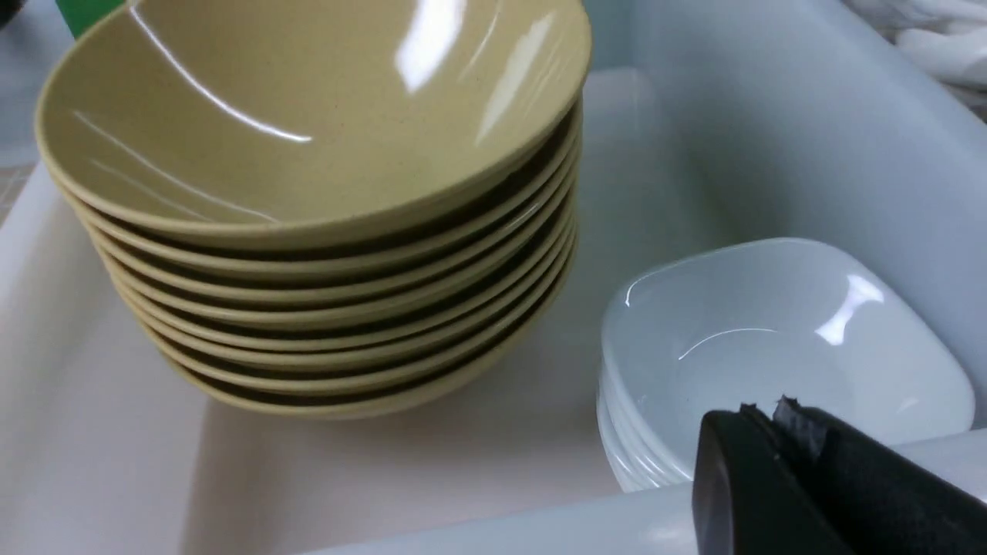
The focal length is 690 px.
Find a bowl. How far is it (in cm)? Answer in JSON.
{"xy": [258, 128], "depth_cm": 35.1}
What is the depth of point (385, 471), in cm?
35.5
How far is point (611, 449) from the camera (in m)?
0.292
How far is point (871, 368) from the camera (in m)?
0.274
